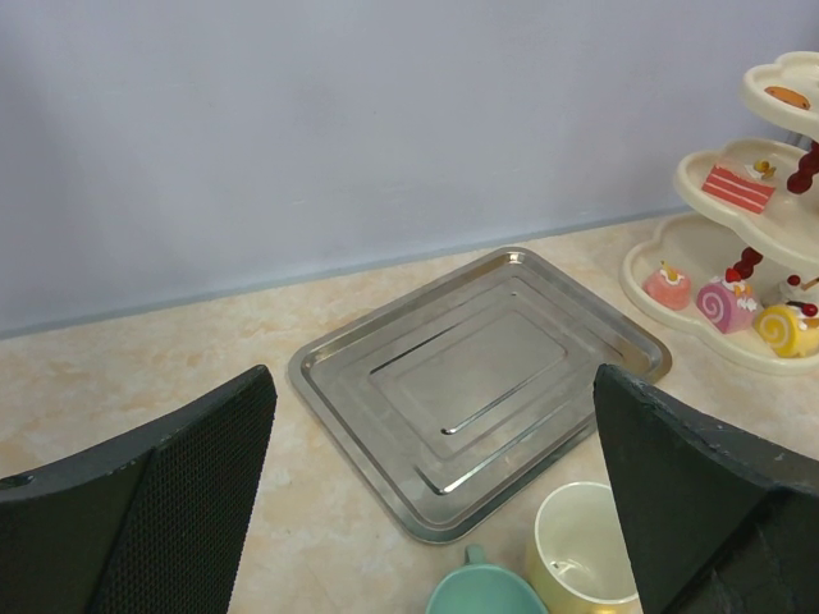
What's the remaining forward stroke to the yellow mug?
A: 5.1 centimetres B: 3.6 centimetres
B: 3.6 centimetres

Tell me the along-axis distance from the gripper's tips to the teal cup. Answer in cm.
1.6 centimetres

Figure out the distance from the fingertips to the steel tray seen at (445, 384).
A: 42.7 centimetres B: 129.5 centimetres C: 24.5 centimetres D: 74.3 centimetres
A: 42.7 centimetres

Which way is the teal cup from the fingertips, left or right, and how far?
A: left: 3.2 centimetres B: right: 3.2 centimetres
B: right: 3.2 centimetres

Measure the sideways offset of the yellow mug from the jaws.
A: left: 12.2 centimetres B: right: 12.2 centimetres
B: right: 12.2 centimetres

